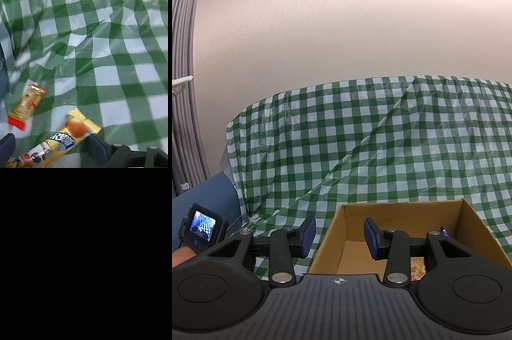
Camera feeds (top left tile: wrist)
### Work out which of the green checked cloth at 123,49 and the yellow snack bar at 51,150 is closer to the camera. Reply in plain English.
Looking at the green checked cloth at 123,49 and the yellow snack bar at 51,150, what sits nearer the lens is the yellow snack bar.

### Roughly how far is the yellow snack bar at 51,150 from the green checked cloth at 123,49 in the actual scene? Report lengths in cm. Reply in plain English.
The estimated distance from the green checked cloth at 123,49 to the yellow snack bar at 51,150 is 19.3 centimetres.

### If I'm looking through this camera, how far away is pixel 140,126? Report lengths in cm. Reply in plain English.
The camera sees pixel 140,126 at a depth of 16.9 centimetres.

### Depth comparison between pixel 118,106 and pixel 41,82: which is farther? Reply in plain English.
Of the two, pixel 118,106 and pixel 41,82, the farther is pixel 41,82.

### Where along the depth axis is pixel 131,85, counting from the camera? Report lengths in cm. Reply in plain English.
The camera sees pixel 131,85 at a depth of 21.1 centimetres.

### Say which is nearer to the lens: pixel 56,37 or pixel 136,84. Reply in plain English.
Between pixel 56,37 and pixel 136,84, the one more in the foreground is pixel 136,84.

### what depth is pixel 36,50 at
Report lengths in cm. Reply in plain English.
Seen from the camera, pixel 36,50 lies at a depth of 28.4 centimetres.

